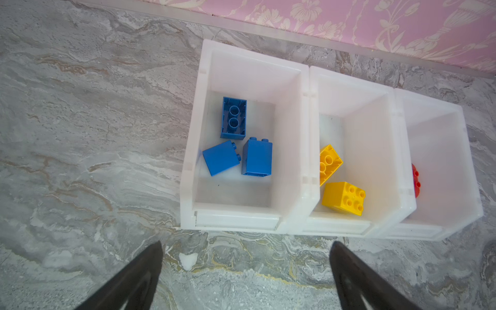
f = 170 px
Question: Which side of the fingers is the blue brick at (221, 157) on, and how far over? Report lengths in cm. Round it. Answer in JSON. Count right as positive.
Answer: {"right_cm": -3}

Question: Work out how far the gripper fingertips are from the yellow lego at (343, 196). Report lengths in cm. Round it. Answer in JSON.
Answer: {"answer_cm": 18}

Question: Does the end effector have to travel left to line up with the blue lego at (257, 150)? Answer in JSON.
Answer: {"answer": false}

